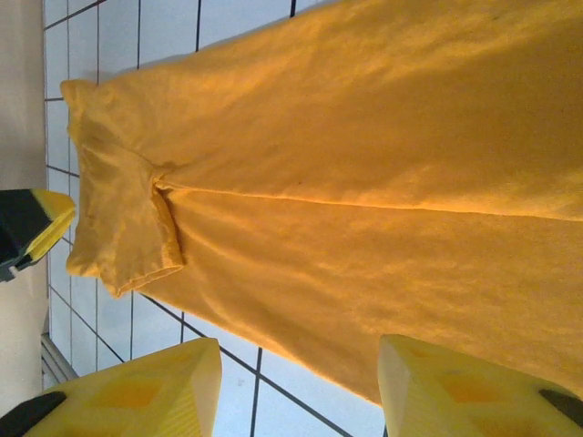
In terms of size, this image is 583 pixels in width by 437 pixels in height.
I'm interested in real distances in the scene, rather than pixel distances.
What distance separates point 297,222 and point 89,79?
0.363m

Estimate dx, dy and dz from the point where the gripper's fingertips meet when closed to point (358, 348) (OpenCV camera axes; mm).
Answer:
(34, 34, 101)

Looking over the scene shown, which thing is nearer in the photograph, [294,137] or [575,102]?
[575,102]

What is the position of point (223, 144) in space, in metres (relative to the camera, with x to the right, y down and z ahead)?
(-0.049, -0.056, 0.259)

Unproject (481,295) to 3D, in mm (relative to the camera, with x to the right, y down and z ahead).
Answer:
(81, 31, 152)

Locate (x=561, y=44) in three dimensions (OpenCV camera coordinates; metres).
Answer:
(0.097, -0.064, 0.128)

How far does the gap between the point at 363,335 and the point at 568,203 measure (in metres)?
0.111

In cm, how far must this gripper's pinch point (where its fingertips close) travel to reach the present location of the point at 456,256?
9.7

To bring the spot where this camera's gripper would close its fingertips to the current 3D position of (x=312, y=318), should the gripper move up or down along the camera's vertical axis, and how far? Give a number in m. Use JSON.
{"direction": "down", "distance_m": 0.023}

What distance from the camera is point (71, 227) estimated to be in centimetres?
50.3

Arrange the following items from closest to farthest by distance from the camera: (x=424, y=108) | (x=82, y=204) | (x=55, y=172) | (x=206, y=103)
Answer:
(x=424, y=108)
(x=206, y=103)
(x=82, y=204)
(x=55, y=172)

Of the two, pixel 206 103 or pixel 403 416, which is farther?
pixel 206 103

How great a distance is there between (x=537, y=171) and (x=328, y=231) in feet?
0.335

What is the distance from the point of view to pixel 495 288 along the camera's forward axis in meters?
0.148

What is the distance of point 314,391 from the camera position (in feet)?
0.728

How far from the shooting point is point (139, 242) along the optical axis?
1.140 feet

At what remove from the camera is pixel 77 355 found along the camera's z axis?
1.724 ft

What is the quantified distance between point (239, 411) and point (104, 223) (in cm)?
25.3

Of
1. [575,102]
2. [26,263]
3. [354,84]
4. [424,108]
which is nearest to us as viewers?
[575,102]

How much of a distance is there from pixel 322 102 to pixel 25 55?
23.26 inches

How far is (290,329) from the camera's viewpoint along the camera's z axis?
226mm

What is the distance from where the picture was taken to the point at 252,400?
262 millimetres

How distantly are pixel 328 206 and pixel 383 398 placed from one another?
12.4cm

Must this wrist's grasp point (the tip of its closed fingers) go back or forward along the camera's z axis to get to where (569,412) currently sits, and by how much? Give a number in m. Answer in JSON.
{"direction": "back", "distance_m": 0.037}

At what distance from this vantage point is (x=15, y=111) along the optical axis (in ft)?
1.845

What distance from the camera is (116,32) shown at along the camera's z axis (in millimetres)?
371

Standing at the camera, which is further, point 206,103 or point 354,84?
point 206,103
